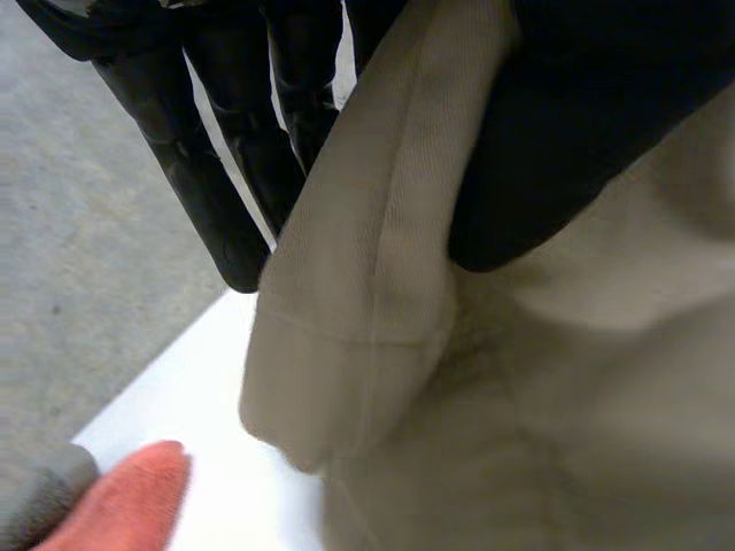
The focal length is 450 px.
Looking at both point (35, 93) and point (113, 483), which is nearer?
point (113, 483)

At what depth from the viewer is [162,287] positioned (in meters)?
0.479

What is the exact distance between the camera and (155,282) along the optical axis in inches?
18.69

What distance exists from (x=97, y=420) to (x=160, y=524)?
0.290 metres

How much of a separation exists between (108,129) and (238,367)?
1.015 ft

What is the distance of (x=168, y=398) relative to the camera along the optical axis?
34.5cm

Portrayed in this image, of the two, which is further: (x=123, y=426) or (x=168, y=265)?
(x=168, y=265)

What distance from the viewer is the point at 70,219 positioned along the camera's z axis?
0.432 metres

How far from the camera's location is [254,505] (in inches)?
7.06

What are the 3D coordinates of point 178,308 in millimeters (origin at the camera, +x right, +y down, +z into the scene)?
(-206, 31, 488)

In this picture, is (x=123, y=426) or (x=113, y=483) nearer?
(x=113, y=483)

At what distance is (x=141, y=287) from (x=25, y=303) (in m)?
0.098

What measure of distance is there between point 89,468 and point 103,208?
10.80 inches

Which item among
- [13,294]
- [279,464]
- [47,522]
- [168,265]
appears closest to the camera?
[279,464]

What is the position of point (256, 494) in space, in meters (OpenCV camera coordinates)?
(-0.046, 0.088, 0.184)

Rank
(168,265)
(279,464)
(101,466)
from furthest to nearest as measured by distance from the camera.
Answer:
(168,265) > (101,466) > (279,464)

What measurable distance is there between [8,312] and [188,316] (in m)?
0.157

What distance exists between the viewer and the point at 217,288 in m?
0.512

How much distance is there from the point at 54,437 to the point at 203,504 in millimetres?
321

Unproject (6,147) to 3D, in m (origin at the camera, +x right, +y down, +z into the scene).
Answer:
(-0.327, -0.119, 0.404)

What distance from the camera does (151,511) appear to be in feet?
0.652

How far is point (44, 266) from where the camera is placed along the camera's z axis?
42.0 cm

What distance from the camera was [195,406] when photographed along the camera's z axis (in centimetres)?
29.7
